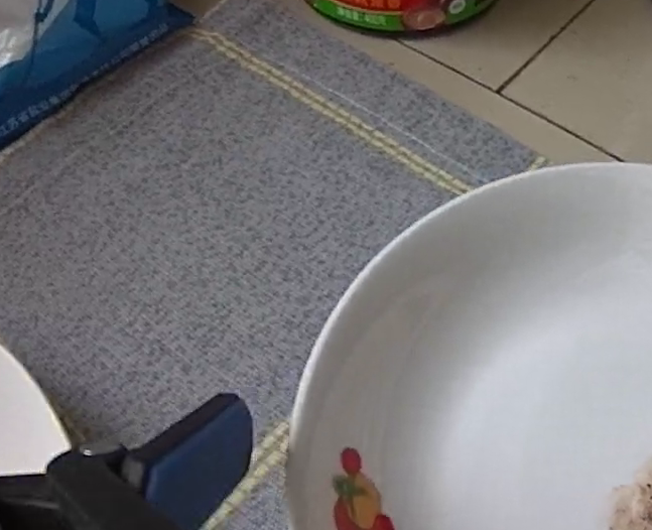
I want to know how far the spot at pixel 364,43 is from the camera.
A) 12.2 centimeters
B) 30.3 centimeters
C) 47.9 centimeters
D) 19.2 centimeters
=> B
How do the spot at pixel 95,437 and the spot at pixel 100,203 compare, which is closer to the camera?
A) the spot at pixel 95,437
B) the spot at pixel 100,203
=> A
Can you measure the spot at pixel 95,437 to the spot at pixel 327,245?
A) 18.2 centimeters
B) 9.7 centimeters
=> B
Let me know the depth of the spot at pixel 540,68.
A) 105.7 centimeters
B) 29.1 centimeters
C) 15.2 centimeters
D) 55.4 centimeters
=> B
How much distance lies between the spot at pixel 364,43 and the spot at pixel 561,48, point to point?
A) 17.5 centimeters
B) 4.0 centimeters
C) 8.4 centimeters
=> C
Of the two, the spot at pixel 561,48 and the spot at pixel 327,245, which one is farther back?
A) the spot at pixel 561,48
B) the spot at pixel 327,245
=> A
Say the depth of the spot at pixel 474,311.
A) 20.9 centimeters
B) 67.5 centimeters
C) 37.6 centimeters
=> A
